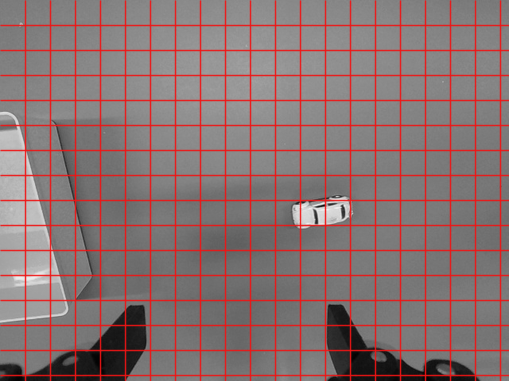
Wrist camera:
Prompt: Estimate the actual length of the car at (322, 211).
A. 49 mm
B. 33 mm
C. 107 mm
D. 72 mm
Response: C

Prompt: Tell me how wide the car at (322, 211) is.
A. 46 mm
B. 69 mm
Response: A

